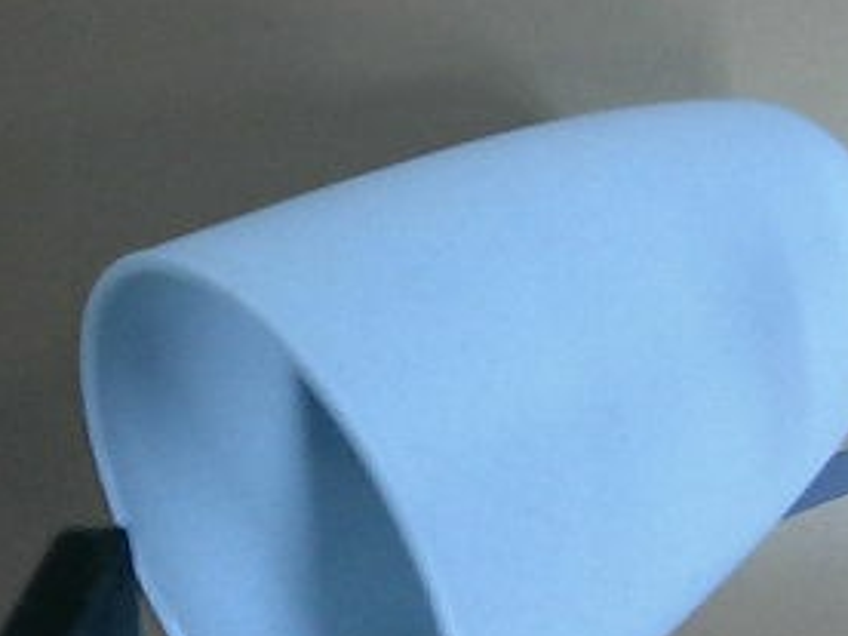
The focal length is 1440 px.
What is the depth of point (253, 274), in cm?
15.5
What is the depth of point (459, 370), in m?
0.15
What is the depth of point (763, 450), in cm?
18.3
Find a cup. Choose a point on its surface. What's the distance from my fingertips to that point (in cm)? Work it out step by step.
Where the fingertips would meet: pixel (564, 556), depth ≈ 15.9 cm
Cup: pixel (447, 419), depth ≈ 15.0 cm
Forward = object depth − fingertip depth = 15.0 − 15.9 = -0.9 cm
Right of the fingertips ≈ -1.3 cm
Down from the fingertips ≈ -1.7 cm
Straight-line distance = √(forward² + right² + down²) = √((-0.9)² + (-1.3)² + (-1.7)²) = 2.3 cm
